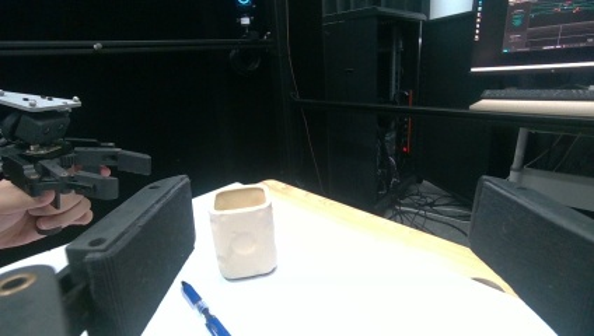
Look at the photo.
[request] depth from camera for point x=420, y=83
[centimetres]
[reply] about 202 cm
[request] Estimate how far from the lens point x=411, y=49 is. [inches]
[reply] about 78 in
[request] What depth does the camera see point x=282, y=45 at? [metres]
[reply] about 1.52 m
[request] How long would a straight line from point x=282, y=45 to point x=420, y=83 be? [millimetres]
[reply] about 1026 mm
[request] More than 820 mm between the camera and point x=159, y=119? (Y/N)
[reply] Y
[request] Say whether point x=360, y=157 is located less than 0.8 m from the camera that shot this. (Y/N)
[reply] N
